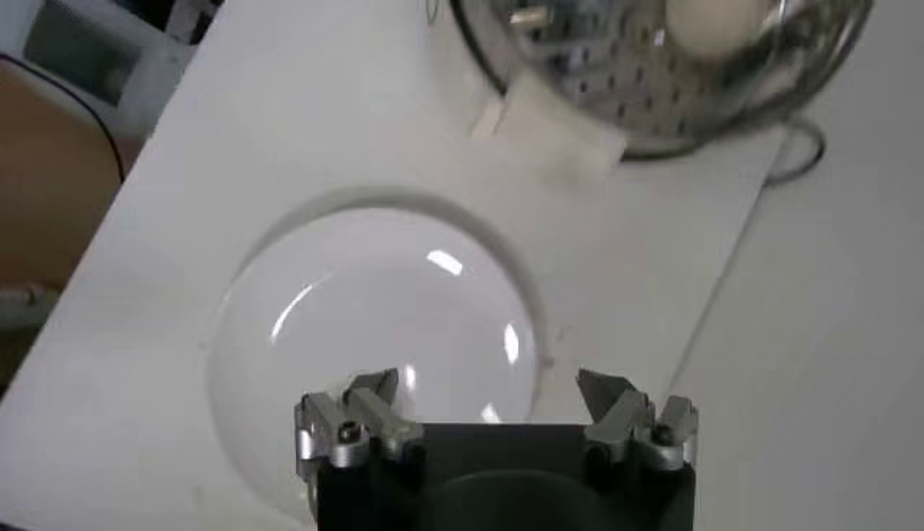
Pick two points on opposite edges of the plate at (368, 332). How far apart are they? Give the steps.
Actual size ≈ 29.8 cm
Opposite edges: (210, 388), (516, 288)
Apparent size = √((516 - 210)² + (388 - 288)²) = 322 px
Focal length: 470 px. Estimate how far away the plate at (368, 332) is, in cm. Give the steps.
Depth = focal length · actual size / apparent size = 470 · 29.8 / 322 = 43.5 cm
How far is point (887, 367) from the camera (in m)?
0.369
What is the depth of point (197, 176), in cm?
43.2
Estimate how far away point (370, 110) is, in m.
0.460
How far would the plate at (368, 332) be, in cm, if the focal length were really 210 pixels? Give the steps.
Depth = focal length · actual size / apparent size = 210 · 29.8 / 322 = 19.4 cm
